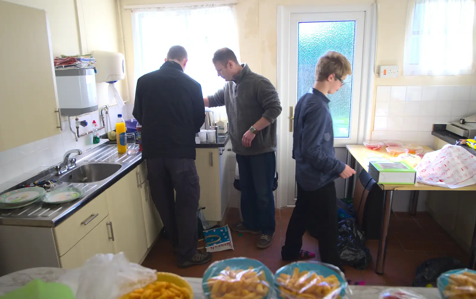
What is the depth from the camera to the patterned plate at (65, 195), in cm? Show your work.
Opposite edges: (41, 199), (84, 192)
Real size across the view ≈ 22.3 cm
Size in the image = sqrt((84 - 41)^2 + (199 - 192)^2) = 44 px
Focal length ≈ 320 px
Distance = focal length * real size / size in the image = 320 * 22.3 / 44 = 162.2 cm
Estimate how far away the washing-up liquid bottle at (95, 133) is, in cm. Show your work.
Opposite edges: (94, 120), (95, 143)
Real size across the view ≈ 19.6 cm
Size in the image = sqrt((95 - 94)^2 + (143 - 120)^2) = 23 px
Distance = focal length * real size / size in the image = 320 * 19.6 / 23 = 272.7 cm
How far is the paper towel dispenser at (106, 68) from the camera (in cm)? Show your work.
Opposite edges: (95, 66), (124, 66)
Real size across the view ≈ 24.1 cm
Size in the image = 124 - 95 = 29 px
Distance = focal length * real size / size in the image = 320 * 24.1 / 29 = 265.9 cm
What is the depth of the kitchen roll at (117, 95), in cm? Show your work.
Opposite edges: (108, 83), (120, 107)
Real size across the view ≈ 24.1 cm
Size in the image = sqrt((120 - 108)^2 + (107 - 83)^2) = 27 px
Distance = focal length * real size / size in the image = 320 * 24.1 / 27 = 285.6 cm
